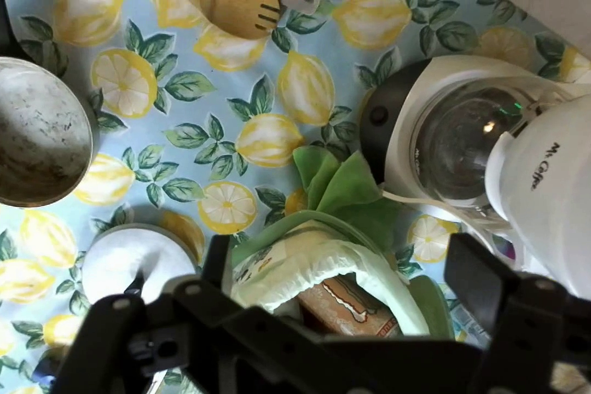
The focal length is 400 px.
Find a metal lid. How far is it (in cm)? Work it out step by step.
Location: (121, 262)
Edge pixels: (83, 264), (196, 262)
Span in the image = √((196 − 83)² + (264 − 262)²) = 113 px
Real span ≈ 14.8 cm
Distance = focal length × real span ÷ span in the image = 400 × 14.8 ÷ 113 = 52.4 cm
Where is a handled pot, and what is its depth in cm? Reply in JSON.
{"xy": [17, 131], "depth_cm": 48.9}
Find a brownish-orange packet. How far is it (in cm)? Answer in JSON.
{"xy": [345, 312], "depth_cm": 41.9}
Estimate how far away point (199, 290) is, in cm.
11.3
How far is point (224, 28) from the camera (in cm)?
46.1
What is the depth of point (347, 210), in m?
0.512
